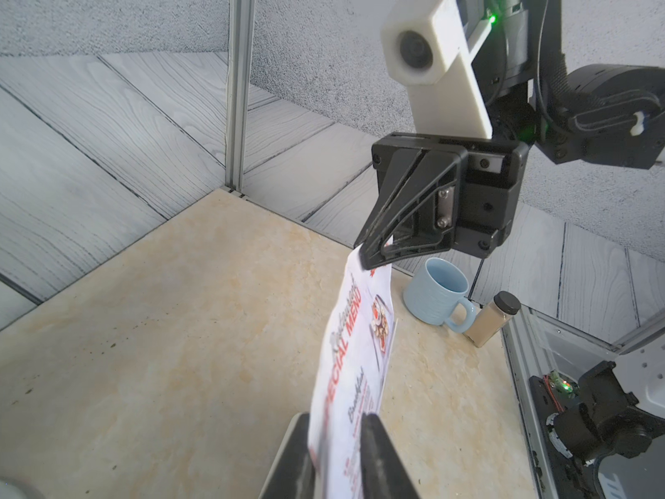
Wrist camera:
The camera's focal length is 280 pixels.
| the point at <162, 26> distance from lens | 407 mm. |
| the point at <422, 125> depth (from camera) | 191 mm. |
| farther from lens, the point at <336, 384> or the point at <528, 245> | The point at <528, 245>. |
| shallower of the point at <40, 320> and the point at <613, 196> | The point at <40, 320>. |
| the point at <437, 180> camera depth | 161 mm. |
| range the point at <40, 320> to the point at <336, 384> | 443 mm. |
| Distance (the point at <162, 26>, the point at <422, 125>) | 430 mm. |
